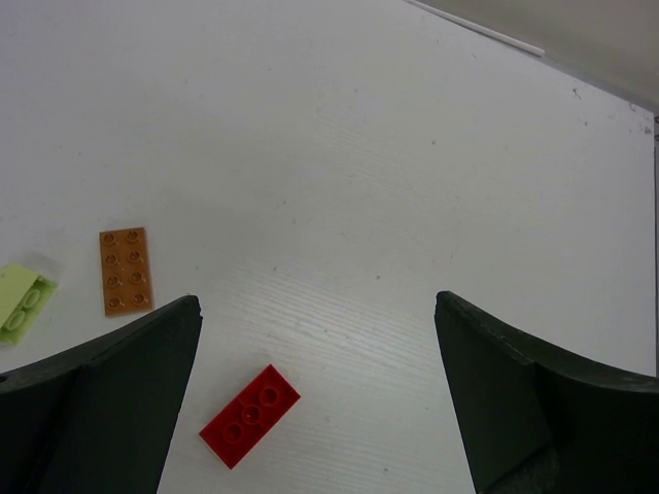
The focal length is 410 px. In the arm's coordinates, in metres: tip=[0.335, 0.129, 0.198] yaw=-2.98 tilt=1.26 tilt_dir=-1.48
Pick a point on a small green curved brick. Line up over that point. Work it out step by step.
Small green curved brick: at (26, 292)
Going straight down, the gripper lands at: (276, 357)
Offset right in the picture ≈ -0.165 m
Offset up in the picture ≈ 0.034 m
Picture right, in the arm's axes = (cos(yaw), sin(yaw)) = (cos(-2.98), sin(-2.98)) = (-0.987, -0.161)
Picture up, in the arm's axes = (-sin(yaw), cos(yaw)) = (0.161, -0.987)
Move = offset right × picture right + offset up × picture up = -0.165 × (-0.987, -0.161) + 0.034 × (0.161, -0.987) = (0.168, -0.007) m
Target = tip + move = (0.335, 0.129) + (0.168, -0.007) = (0.503, 0.122) m
Length of the move = √(0.168² + (-0.007)²) = 0.168 m
Lined up to begin with (within 0.02 m)? 0.168 ≥ 0.02, so no
